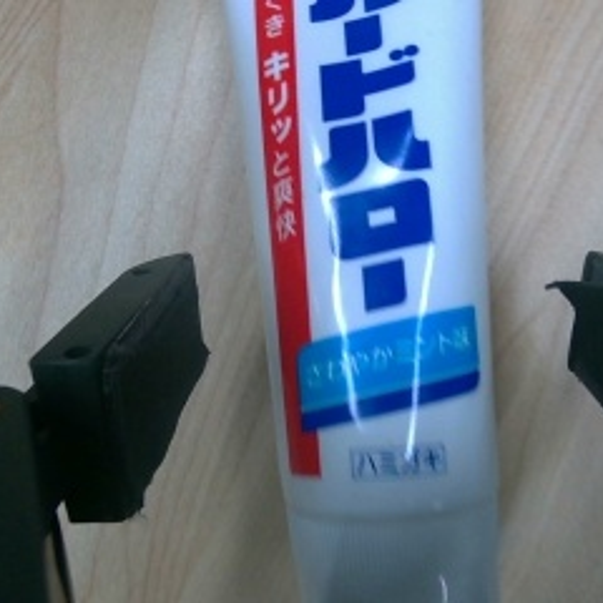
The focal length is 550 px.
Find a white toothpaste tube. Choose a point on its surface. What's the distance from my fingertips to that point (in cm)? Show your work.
Where the fingertips would meet: at (400, 311), depth ≈ 11.2 cm
White toothpaste tube: at (360, 69), depth ≈ 9.6 cm
Forward = object depth − fingertip depth = 9.6 − 11.2 = -1.6 cm
Right of the fingertips ≈ -0.8 cm
Down from the fingertips ≈ -4.3 cm
Total distance = √(forward² + right² + down²) = √((-1.6)² + (-0.8)² + (-4.3)²) = 4.7 cm
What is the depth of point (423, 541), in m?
0.087
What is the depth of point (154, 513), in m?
0.125
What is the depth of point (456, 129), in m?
0.096
